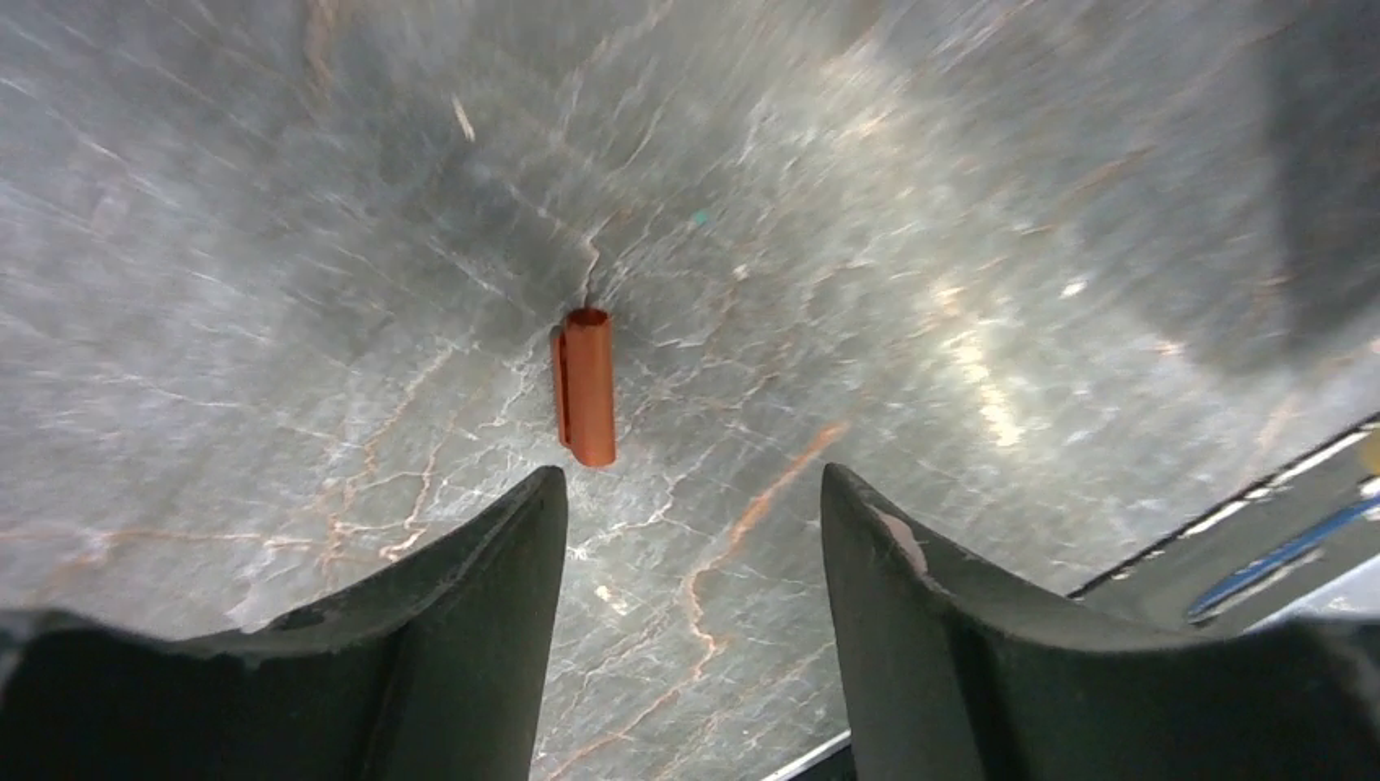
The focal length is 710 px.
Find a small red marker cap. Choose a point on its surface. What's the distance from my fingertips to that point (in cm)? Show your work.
Where the fingertips would meet: pixel (692, 481), depth ≈ 14.9 cm
Small red marker cap: pixel (588, 389), depth ≈ 17.5 cm
Ahead = object depth - fingertip depth = 17.5 - 14.9 = 2.6 cm
Right of the fingertips ≈ -2.6 cm
Down from the fingertips ≈ -1.9 cm
Total distance = √(ahead² + right² + down²) = √(2.6² + (-2.6)² + (-1.9)²) = 4.1 cm
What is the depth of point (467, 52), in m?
0.134
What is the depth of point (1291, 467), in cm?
30.0
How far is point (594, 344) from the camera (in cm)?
16.8
